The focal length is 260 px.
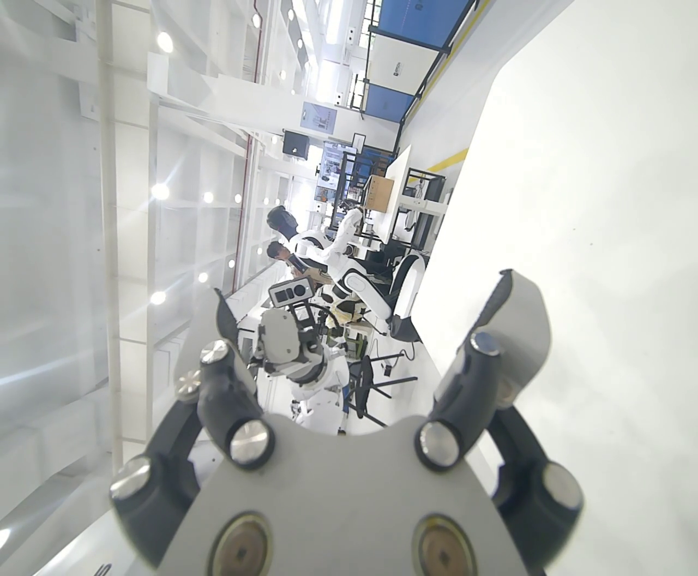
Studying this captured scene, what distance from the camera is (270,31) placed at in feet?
16.688

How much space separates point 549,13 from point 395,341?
2.982 m

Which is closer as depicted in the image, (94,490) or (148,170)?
(148,170)

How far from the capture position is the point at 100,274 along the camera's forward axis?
3.004 m

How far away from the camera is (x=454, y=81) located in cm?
261.8

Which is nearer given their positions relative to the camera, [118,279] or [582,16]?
[582,16]

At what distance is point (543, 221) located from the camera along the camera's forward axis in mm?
300

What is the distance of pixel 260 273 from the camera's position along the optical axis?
6264 millimetres

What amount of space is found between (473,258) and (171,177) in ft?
15.237

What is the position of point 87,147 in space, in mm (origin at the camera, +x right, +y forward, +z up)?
(-2892, 2611, 1390)

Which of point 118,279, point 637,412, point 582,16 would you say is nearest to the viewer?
point 637,412

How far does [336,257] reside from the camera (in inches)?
74.87

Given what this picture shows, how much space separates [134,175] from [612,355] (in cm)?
400.7

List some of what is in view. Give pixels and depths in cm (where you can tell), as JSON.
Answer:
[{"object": "dark office chair", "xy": [372, 382]}, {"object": "cardboard box", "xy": [381, 195], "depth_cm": 166.2}]

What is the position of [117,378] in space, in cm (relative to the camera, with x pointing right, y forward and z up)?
(-318.4, 324.8, -139.1)

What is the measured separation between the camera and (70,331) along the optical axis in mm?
2796

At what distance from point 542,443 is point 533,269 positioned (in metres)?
0.186

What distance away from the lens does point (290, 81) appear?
550.2 centimetres
